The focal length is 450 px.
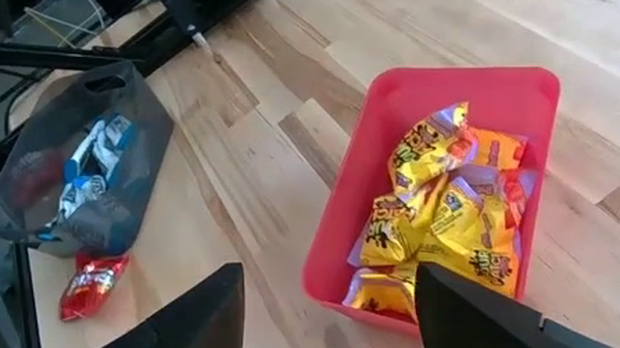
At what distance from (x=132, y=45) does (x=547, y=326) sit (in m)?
0.65

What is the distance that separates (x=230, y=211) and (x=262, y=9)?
0.29 meters

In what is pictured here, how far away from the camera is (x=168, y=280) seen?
0.40 meters

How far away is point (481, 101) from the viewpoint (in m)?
0.33

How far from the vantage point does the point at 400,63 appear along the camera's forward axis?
44.1 cm

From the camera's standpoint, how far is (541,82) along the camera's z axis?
0.983 ft

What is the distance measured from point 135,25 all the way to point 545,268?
638mm

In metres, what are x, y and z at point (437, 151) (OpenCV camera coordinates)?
(0.088, -0.015, 0.314)

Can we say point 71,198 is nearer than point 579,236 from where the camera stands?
No

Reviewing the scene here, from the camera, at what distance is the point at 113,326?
1.303 ft

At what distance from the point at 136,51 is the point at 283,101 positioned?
0.25 m

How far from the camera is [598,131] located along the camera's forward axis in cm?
33.2

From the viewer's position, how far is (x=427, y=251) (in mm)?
308

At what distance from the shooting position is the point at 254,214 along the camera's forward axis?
1.337 feet

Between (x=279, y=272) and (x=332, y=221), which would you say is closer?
(x=332, y=221)

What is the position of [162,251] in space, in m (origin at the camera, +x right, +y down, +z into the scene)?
(-0.142, 0.075, 0.425)

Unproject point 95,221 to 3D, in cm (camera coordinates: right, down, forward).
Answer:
(-20.0, 4.4, 40.7)

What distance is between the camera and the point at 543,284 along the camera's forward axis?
290 mm

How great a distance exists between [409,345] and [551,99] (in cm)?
18.5

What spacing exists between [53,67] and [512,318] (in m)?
0.59

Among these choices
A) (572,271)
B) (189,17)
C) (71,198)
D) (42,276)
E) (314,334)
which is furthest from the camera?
(189,17)

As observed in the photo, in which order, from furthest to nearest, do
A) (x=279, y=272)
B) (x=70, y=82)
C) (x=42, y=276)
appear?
1. (x=70, y=82)
2. (x=42, y=276)
3. (x=279, y=272)

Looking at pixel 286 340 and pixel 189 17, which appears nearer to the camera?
pixel 286 340
